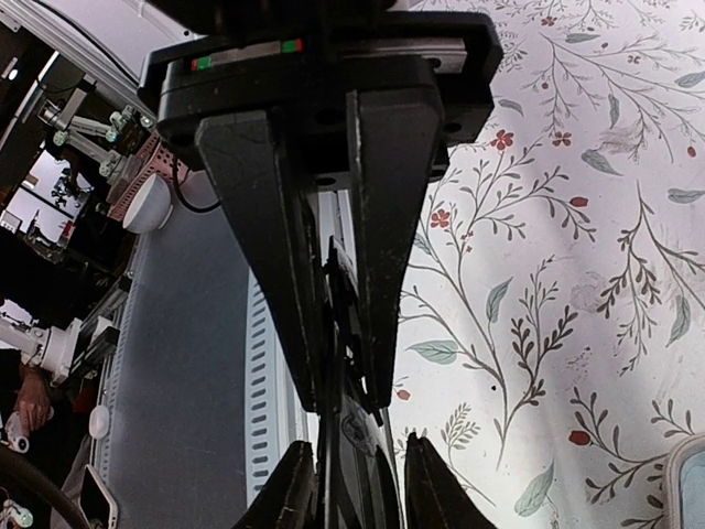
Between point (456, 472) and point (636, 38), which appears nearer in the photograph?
point (456, 472)

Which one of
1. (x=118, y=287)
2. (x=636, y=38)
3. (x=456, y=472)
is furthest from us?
(x=118, y=287)

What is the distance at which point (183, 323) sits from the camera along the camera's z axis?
417 millimetres

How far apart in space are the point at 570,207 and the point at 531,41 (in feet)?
0.635

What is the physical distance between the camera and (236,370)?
1.028ft

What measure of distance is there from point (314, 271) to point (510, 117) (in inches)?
9.40

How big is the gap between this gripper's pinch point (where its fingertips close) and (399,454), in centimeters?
12.0

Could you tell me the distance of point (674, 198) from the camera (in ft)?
0.509

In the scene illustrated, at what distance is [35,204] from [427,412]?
11.802ft

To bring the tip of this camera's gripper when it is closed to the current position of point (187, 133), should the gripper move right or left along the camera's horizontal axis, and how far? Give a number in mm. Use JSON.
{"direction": "left", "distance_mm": 44}

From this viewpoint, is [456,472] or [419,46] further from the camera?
[456,472]

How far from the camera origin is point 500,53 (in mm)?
84

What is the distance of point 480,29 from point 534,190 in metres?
0.160

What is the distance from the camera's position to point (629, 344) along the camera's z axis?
0.146 meters

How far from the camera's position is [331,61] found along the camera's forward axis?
0.081 m

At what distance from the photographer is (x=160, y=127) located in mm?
81

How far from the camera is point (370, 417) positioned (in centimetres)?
9.3

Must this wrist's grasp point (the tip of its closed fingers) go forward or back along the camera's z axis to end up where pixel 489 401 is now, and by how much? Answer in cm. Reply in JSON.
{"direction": "forward", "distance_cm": 8.6}

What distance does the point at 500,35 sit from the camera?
311 millimetres

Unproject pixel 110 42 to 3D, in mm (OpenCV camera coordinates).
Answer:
(-429, -386, 487)

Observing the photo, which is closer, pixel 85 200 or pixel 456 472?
pixel 456 472

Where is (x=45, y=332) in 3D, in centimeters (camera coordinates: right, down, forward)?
(-73.7, 16.7, 67.8)

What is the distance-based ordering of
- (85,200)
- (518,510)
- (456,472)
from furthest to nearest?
(85,200), (456,472), (518,510)

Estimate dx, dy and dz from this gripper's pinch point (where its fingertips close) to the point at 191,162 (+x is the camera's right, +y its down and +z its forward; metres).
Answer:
(-0.051, -0.083, 0.012)

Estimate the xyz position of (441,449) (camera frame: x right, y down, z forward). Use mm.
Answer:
(47, 101, 182)

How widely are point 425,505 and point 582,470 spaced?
11.9cm
